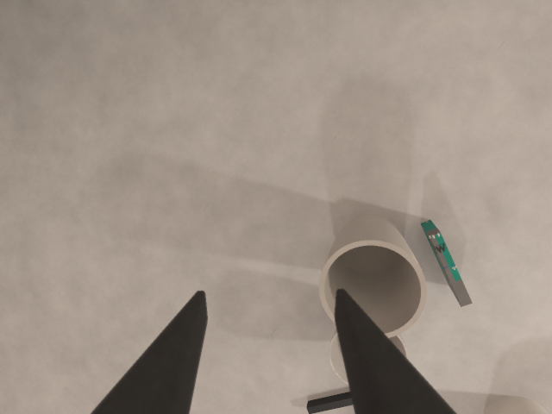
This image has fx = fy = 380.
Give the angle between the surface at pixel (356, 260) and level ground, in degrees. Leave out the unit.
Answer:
0
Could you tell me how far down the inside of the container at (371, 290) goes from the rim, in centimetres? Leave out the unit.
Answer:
14
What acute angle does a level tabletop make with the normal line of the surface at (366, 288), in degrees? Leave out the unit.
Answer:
3
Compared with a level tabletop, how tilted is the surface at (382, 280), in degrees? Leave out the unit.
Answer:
86
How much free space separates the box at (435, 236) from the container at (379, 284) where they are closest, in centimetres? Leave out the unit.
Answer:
2
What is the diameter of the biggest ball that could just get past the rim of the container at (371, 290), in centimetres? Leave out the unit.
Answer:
8
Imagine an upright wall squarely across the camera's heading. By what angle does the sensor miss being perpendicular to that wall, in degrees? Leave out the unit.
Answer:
16
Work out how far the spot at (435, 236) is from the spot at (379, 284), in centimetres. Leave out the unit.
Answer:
9
